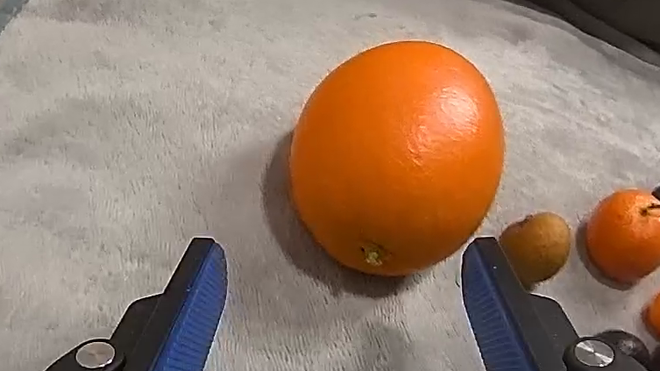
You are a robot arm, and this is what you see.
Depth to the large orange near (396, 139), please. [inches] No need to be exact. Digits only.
5
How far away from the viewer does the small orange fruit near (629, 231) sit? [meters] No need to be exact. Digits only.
0.18
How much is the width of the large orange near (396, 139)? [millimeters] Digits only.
61
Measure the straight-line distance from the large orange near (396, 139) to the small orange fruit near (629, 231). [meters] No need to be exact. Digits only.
0.11
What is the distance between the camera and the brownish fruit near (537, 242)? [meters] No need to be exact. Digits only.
0.17
